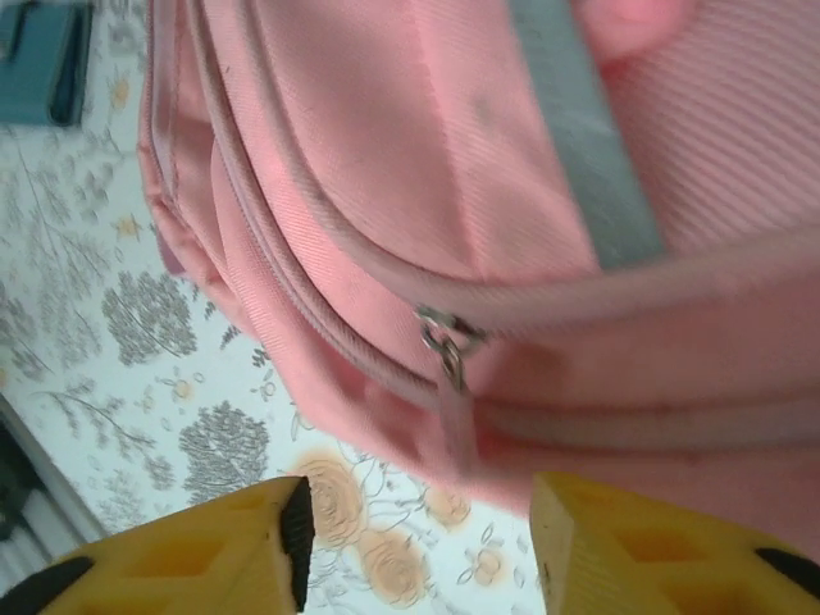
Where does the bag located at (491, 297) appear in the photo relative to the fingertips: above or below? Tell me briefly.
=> In the photo, the bag located at (491, 297) is above the fingertips.
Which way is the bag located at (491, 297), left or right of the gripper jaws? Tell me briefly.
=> Right, as far as I can tell.
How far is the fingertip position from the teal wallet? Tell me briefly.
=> Something like 35.1 cm.
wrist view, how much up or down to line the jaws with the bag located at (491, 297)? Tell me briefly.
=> Around 3.9 cm up, I think.
